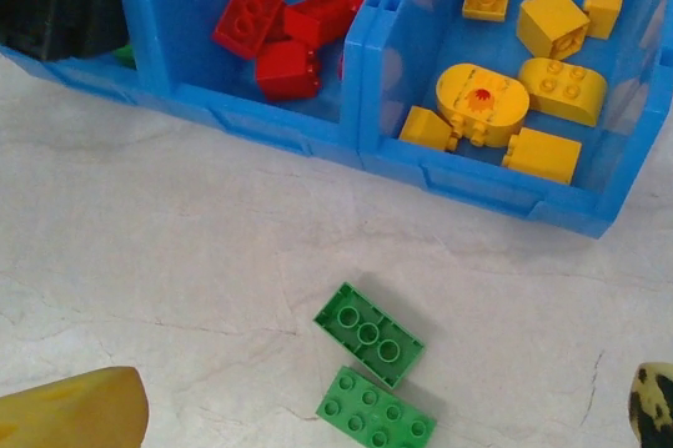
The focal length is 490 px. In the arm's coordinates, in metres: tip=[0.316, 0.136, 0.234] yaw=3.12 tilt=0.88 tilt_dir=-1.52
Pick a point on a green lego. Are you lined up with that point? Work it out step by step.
Green lego: at (391, 428)
Spot straight below the gripper: (420, 411)
Error right in the image ≈ -0.017 m
Error up in the image ≈ -0.008 m
Image right, in the arm's axes = (cos(yaw), sin(yaw)) = (cos(3.12), sin(3.12)) = (-1.000, 0.022)
Image up, in the arm's axes = (-sin(yaw), cos(yaw)) = (-0.022, -1.000)
Move = error right × image right + error up × image up = -0.017 × (-1.000, 0.022) + (-0.008) × (-0.022, -1.000) = (0.017, 0.008) m
New position = tip + move = (0.316, 0.136) + (0.017, 0.008) = (0.333, 0.144) m
Distance to move = √(0.017² + 0.008²) = 0.019 m
Lined up (within 0.02 m)? 0.019 < 0.02, so yes
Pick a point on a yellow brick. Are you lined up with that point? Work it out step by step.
Yellow brick: at (486, 4)
Spot straight below the gripper: (420, 411)
Error right in the image ≈ 0.064 m
Error up in the image ≈ 0.285 m
Image right, in the arm's axes = (cos(yaw), sin(yaw)) = (cos(3.12), sin(3.12)) = (-1.000, 0.022)
Image up, in the arm's axes = (-sin(yaw), cos(yaw)) = (-0.022, -1.000)
Move = error right × image right + error up × image up = 0.064 × (-1.000, 0.022) + 0.285 × (-0.022, -1.000) = (-0.070, -0.284) m
New position = tip + move = (0.316, 0.136) + (-0.070, -0.284) = (0.246, -0.148) m
Distance to move = √((-0.070)² + (-0.284)²) = 0.292 m
Lined up (within 0.02 m)? 0.292 ≥ 0.02, so no
